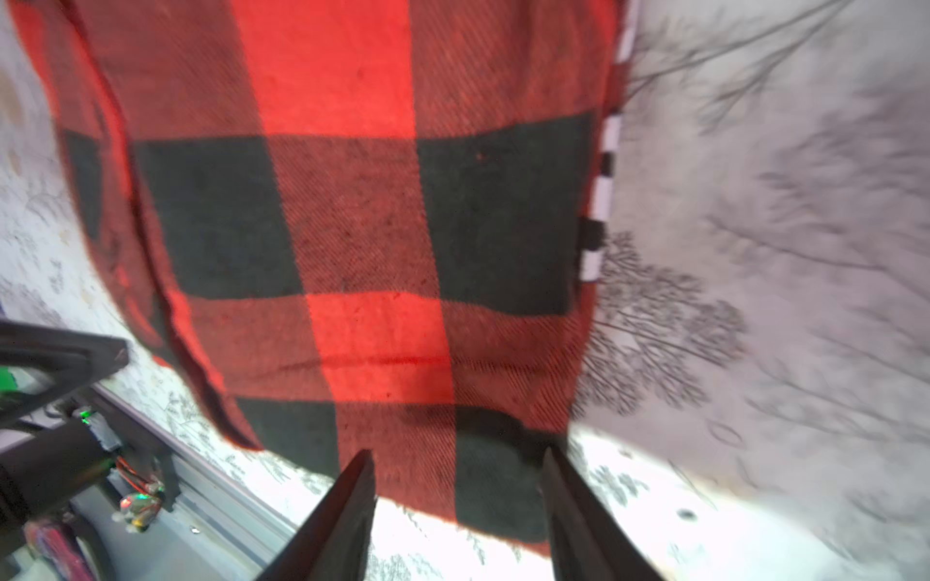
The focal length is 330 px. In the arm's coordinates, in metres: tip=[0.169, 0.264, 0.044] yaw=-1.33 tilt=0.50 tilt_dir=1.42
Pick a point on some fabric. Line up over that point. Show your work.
Fabric: at (334, 170)
Going straight down, the gripper lands at: (468, 450)
Error right in the picture ≈ -0.035 m
Error up in the picture ≈ 0.077 m
Picture right, in the arm's axes = (cos(yaw), sin(yaw)) = (cos(-1.33), sin(-1.33)) = (0.238, -0.971)
Picture up, in the arm's axes = (-sin(yaw), cos(yaw)) = (0.971, 0.238)
Move = error right · picture right + error up · picture up = -0.035 · (0.238, -0.971) + 0.077 · (0.971, 0.238) = (0.066, 0.052) m
Target = tip + move = (0.169, 0.264) + (0.066, 0.052) = (0.235, 0.316) m
Length of the move = √(0.066² + 0.052²) = 0.084 m
Lined up already (within 0.02 m)? 0.084 ≥ 0.02, so no
